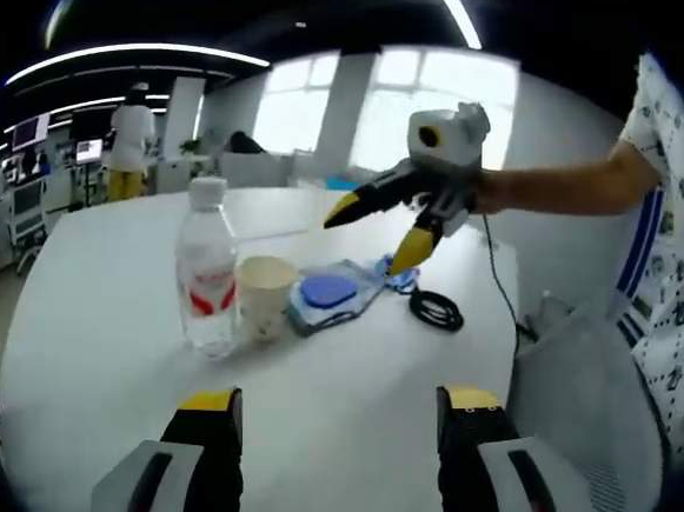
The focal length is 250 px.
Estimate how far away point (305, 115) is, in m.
3.062
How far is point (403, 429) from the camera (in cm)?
21.1
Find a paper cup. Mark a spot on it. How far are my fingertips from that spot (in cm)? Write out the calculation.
Where the fingertips would meet: pixel (327, 380), depth ~ 12.4 cm
Paper cup: pixel (265, 279), depth ~ 25.5 cm
Ahead = object depth - fingertip depth = 25.5 - 12.4 = 13.1 cm
Right of the fingertips ~ -6.7 cm
Down from the fingertips ~ -5.5 cm
Total distance = sqrt(ahead**2 + right**2 + down**2) = sqrt(13.1**2 + (-6.7)**2 + (-5.5)**2) = 15.7 cm
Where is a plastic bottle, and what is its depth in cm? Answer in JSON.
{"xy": [205, 264], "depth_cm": 18.1}
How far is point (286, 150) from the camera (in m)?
3.426
